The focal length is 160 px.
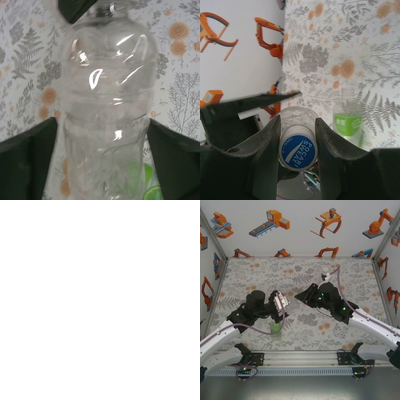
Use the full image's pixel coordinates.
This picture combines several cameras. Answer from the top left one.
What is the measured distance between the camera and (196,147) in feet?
0.257

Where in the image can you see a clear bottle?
[107, 96]

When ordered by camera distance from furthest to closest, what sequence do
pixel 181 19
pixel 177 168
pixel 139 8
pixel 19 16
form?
1. pixel 19 16
2. pixel 139 8
3. pixel 181 19
4. pixel 177 168

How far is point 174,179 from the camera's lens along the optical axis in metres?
0.090

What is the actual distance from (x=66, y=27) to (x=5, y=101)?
254 mm

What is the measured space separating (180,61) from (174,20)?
96mm

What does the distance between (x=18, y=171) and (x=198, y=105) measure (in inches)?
12.46

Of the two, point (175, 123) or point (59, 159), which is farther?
point (59, 159)

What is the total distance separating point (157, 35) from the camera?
0.356 m

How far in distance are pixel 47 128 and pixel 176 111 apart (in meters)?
0.264

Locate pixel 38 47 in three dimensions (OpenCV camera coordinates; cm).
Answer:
(-16.5, -14.0, 44.0)

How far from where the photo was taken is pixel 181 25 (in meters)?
0.347

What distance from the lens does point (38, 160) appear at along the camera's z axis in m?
0.108

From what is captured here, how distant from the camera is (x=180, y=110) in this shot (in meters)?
0.309

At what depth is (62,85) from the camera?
393 millimetres

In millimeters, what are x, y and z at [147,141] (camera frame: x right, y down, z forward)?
(91, 79, 314)

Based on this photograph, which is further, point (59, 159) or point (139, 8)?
point (139, 8)

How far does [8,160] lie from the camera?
74 mm
